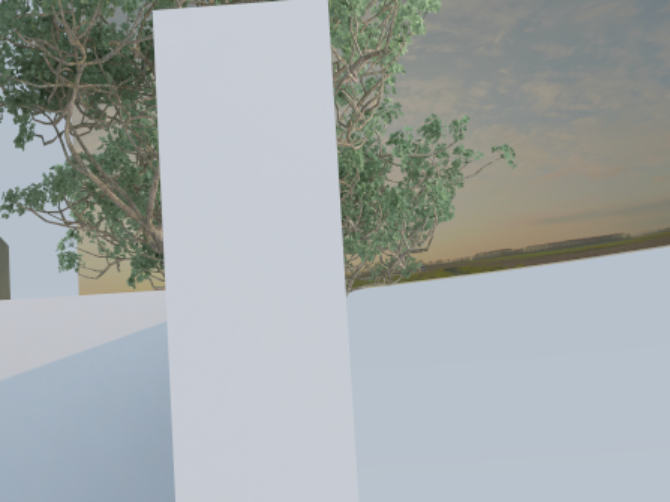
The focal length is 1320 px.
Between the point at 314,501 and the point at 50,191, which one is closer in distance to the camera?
the point at 314,501

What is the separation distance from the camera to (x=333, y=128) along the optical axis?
3.69 metres

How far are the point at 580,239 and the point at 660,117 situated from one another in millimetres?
2050

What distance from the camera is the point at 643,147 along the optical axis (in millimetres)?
20333

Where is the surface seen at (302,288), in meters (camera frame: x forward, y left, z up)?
(3.59, 0.09, -0.10)

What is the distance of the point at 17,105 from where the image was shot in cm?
976

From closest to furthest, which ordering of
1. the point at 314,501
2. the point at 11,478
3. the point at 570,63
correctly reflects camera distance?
the point at 314,501 < the point at 11,478 < the point at 570,63

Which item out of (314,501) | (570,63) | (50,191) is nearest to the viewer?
(314,501)

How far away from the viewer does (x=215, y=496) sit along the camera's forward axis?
3.46 m

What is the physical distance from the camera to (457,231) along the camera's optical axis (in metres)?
21.2

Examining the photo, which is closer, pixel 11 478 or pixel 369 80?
pixel 11 478

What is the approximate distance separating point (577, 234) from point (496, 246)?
1.23m

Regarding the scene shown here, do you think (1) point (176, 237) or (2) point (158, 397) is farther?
(2) point (158, 397)

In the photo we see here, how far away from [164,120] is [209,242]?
365 mm

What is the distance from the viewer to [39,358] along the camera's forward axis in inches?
297

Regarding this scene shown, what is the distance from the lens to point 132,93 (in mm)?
10511

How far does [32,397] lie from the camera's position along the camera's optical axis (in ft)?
24.6

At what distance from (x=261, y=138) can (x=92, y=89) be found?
625 centimetres

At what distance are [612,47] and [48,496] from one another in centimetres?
1525

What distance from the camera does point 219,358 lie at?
354 centimetres

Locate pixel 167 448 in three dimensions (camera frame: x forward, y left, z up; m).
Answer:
(7.46, 0.96, -1.13)

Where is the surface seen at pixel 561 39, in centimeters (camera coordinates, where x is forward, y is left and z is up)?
(2120, -341, 317)

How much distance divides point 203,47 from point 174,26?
100 mm
